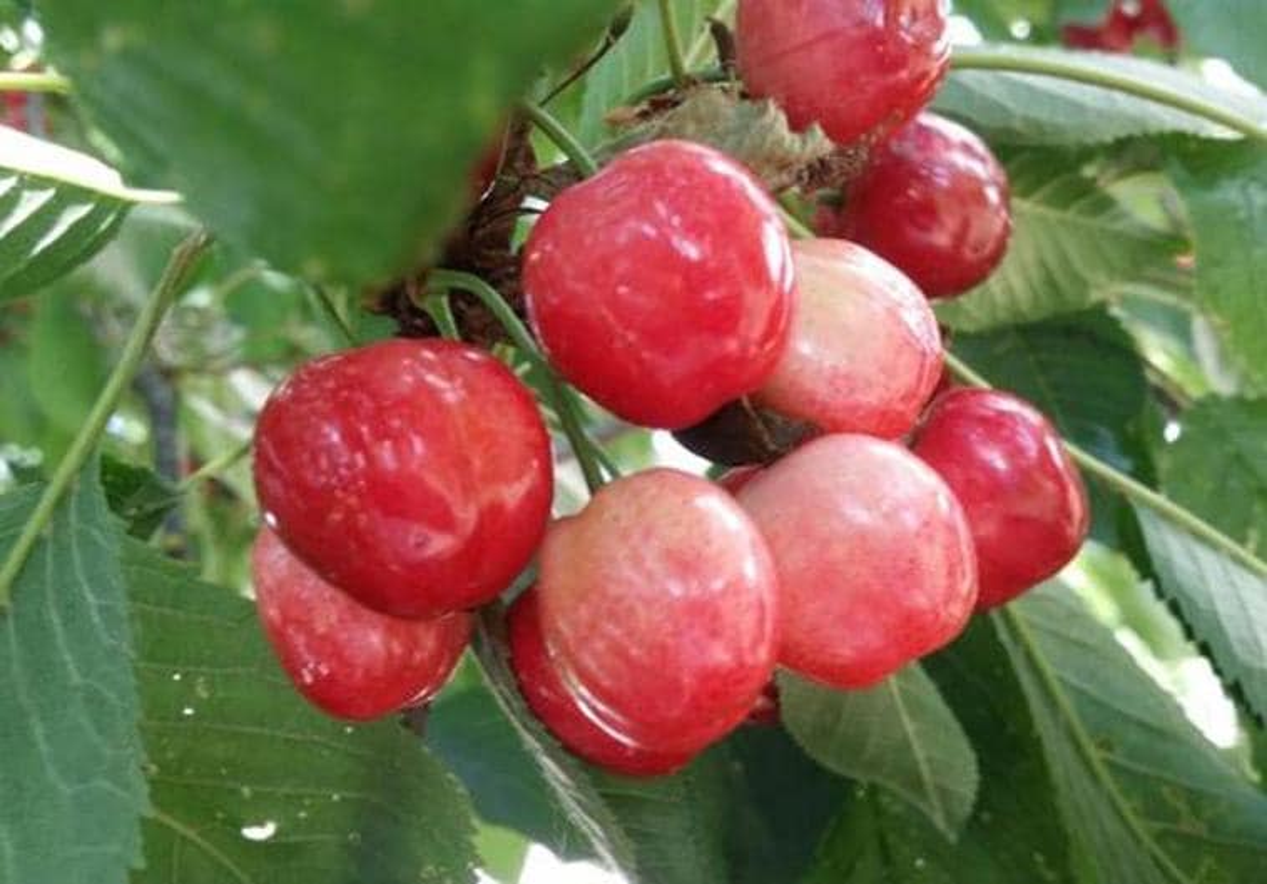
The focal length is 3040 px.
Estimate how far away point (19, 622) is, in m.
0.254
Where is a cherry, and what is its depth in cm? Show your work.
Position in the image: (407, 473)
Edges: (259, 426), (547, 517)
Apparent size = sqrt((547 - 259)^2 + (517 - 426)^2) = 302 px
True size: about 2.1 cm
Depth = focal length * true size / apparent size = 3040 * 2.1 / 302 = 21.1 cm
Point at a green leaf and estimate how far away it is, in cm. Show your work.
Position in the image: (1057, 111)
Edges: (936, 97), (1227, 131)
Apparent size = sqrt((1227 - 936)^2 + (131 - 97)^2) = 293 px
True size: about 3.2 cm
Depth = focal length * true size / apparent size = 3040 * 3.2 / 293 = 33.2 cm
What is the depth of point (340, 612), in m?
0.232
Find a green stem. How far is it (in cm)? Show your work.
Position in the image: (539, 360)
Edges: (458, 271), (602, 485)
Apparent size = sqrt((602 - 458)^2 + (485 - 271)^2) = 258 px
True size: about 2.0 cm
Depth = focal length * true size / apparent size = 3040 * 2.0 / 258 = 23.6 cm
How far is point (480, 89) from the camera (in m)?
0.136
